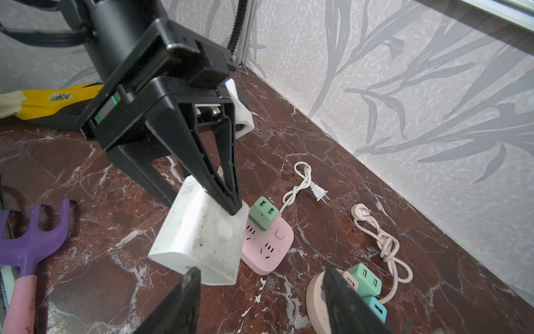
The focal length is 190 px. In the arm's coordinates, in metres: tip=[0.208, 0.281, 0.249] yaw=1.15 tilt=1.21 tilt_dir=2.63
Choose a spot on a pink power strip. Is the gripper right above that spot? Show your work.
Pink power strip: at (266, 245)
Where the gripper would land: (217, 325)
Offset right in the image ≈ 0.065 m
Offset up in the image ≈ 0.101 m
Image right, in the arm's axes = (cos(yaw), sin(yaw)) = (cos(1.15), sin(1.15)) = (0.408, 0.913)
Image up, in the arm's axes = (-sin(yaw), cos(yaw)) = (-0.913, 0.408)
Move = offset right × image right + offset up × image up = 0.065 × (0.408, 0.913) + 0.101 × (-0.913, 0.408) = (-0.066, 0.101) m
Goal = tip + move = (0.208, 0.281) + (-0.066, 0.101) = (0.142, 0.382) m
Length of the move = √((-0.066)² + 0.101²) = 0.121 m
Lined up (within 0.02 m)? 0.121 ≥ 0.02, so no
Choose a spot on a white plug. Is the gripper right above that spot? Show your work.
White plug: at (360, 212)
Where the gripper would land: (217, 325)
Offset right in the image ≈ 0.294 m
Offset up in the image ≈ 0.193 m
Image right, in the arm's axes = (cos(yaw), sin(yaw)) = (cos(1.15), sin(1.15)) = (0.408, 0.913)
Image up, in the arm's axes = (-sin(yaw), cos(yaw)) = (-0.913, 0.408)
Move = offset right × image right + offset up × image up = 0.294 × (0.408, 0.913) + 0.193 × (-0.913, 0.408) = (-0.056, 0.347) m
Goal = tip + move = (0.208, 0.281) + (-0.056, 0.347) = (0.152, 0.628) m
Length of the move = √((-0.056)² + 0.347²) = 0.351 m
Lined up (within 0.02 m)? 0.351 ≥ 0.02, so no
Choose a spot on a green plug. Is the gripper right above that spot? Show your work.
Green plug: at (264, 211)
Where the gripper would land: (217, 325)
Offset right in the image ≈ 0.051 m
Offset up in the image ≈ 0.134 m
Image right, in the arm's axes = (cos(yaw), sin(yaw)) = (cos(1.15), sin(1.15)) = (0.408, 0.913)
Image up, in the arm's axes = (-sin(yaw), cos(yaw)) = (-0.913, 0.408)
Move = offset right × image right + offset up × image up = 0.051 × (0.408, 0.913) + 0.134 × (-0.913, 0.408) = (-0.102, 0.101) m
Goal = tip + move = (0.208, 0.281) + (-0.102, 0.101) = (0.106, 0.382) m
Length of the move = √((-0.102)² + 0.101²) = 0.144 m
Lined up (within 0.02 m)? 0.144 ≥ 0.02, so no
